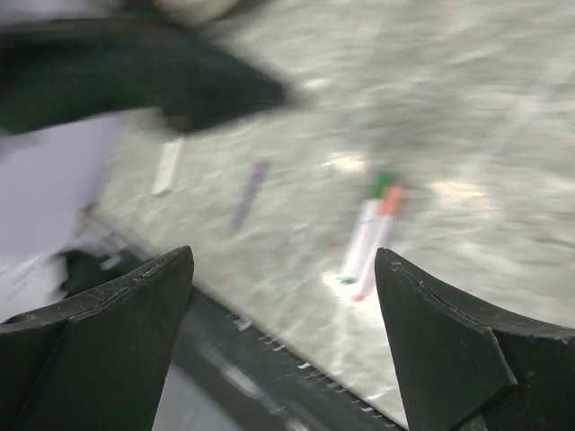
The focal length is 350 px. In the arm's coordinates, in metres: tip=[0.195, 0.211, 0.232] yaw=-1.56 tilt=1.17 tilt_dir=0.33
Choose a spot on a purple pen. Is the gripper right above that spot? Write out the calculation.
Purple pen: at (260, 170)
Where the gripper would land: (435, 269)
Gap right in the picture ≈ -0.212 m
Gap up in the picture ≈ 0.133 m
Picture right, in the arm's axes = (cos(yaw), sin(yaw)) = (cos(-1.56), sin(-1.56)) = (0.011, -1.000)
Picture up, in the arm's axes = (-sin(yaw), cos(yaw)) = (1.000, 0.011)
Move = gap right * picture right + gap up * picture up = -0.212 * (0.011, -1.000) + 0.133 * (1.000, 0.011) = (0.131, 0.213) m
New position = tip + move = (0.195, 0.211) + (0.131, 0.213) = (0.326, 0.424) m
Length of the move = sqrt(0.131^2 + 0.213^2) = 0.250 m
Lined up (within 0.02 m)? 0.250 >= 0.02, so no
